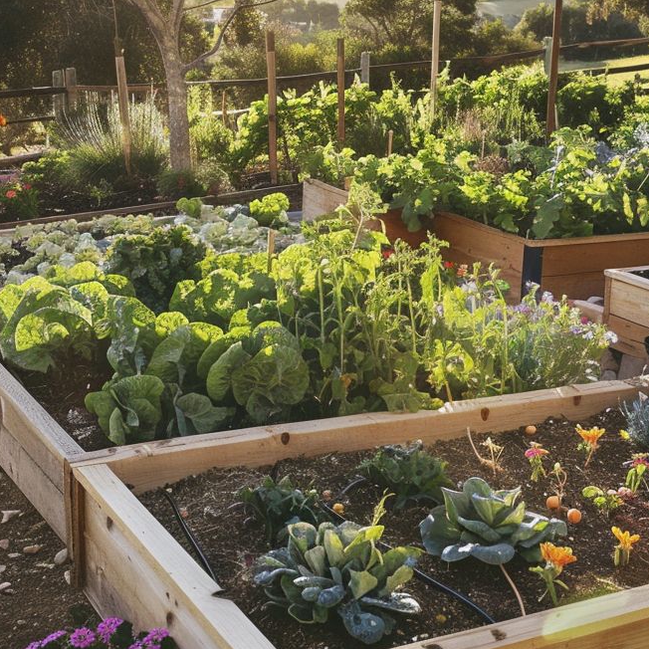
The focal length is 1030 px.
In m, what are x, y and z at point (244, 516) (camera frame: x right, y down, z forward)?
(-0.22, 0.52, 2.84)

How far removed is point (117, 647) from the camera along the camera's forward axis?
2.36m

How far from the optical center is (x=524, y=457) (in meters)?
3.27

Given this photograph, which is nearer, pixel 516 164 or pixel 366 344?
pixel 366 344

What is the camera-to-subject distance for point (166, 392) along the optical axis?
3491 millimetres

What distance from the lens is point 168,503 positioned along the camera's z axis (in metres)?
2.97

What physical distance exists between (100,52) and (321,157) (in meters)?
13.4

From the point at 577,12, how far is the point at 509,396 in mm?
28396

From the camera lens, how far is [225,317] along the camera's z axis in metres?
3.76

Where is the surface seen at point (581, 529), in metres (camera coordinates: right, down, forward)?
(0.70, 0.55, 2.82)

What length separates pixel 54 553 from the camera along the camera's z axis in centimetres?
335

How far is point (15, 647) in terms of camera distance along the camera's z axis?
290 cm

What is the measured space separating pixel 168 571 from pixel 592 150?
194 inches

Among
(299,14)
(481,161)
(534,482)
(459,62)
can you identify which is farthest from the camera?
(299,14)

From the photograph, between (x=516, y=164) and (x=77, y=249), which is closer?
(x=77, y=249)

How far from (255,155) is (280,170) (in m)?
0.33

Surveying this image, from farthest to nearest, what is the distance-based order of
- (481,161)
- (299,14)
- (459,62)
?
(299,14)
(459,62)
(481,161)

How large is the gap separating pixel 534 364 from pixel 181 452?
139cm

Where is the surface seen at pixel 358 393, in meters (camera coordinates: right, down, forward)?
(0.12, 0.24, 3.57)

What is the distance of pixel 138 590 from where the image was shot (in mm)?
2621

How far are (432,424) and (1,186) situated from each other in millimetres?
5880

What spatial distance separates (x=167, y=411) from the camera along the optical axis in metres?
3.49

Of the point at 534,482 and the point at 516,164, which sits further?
the point at 516,164
